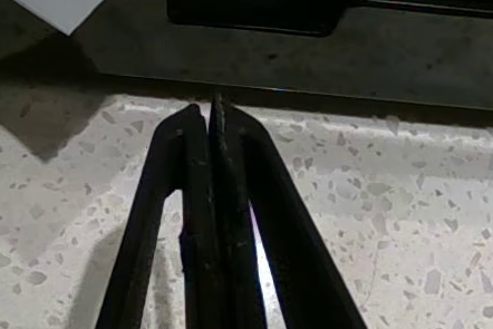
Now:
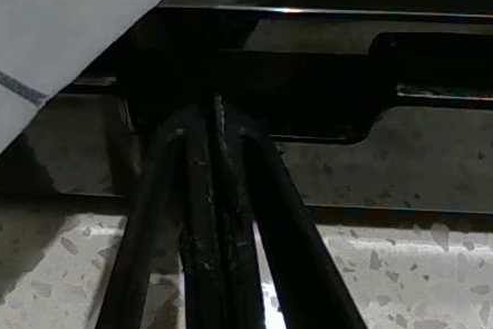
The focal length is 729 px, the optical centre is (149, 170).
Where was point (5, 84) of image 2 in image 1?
out of view
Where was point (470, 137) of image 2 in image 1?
[410, 36]
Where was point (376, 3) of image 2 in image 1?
out of view
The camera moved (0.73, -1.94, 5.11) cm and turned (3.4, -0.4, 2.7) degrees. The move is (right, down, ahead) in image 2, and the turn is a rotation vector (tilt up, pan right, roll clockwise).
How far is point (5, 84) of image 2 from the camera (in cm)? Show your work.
Match in image 1: out of view, so can't triangulate
Depth by eye: about 9.2 cm
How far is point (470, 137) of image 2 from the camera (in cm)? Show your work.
Match in image 1: (410, 36)
Lens distortion: small
Without the rotation = (410, 36) rotated by (-3.4, 0.4, -2.7) degrees = (408, 68)
Parallax in y = 68 - 137 = -69 px
Pixels from centre = 68 - 170 = -102 px
Depth = (focal length * move down - pixels from centre * move ahead) / parallax = (729 * (-1.94) - (-102) * 5.11) / (-69) = (-1414.26 - (-521.22)) / (-69) = -893.04 / (-69) = 12.9 cm
